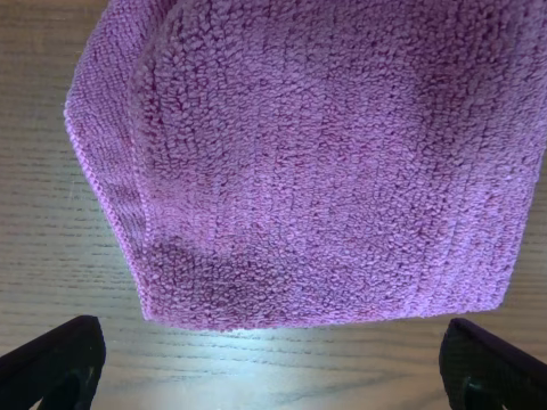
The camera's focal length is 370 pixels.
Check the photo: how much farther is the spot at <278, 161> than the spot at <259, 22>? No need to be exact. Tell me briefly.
1 inch.
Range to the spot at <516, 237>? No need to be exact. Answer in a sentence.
The camera is 6 inches from the spot at <516, 237>.
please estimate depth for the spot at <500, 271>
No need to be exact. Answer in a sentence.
That's 6 inches.
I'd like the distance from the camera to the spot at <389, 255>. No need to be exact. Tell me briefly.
6 inches from the camera.
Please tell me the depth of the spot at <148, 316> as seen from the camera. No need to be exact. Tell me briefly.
Somewhere near 6 inches.
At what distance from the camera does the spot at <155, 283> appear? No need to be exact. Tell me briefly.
Close to 5 inches.
